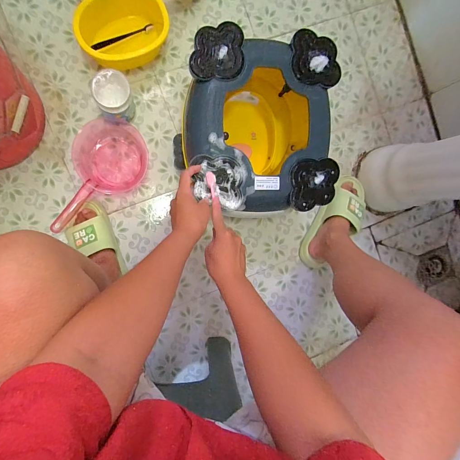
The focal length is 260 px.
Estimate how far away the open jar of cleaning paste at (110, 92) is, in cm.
61.7
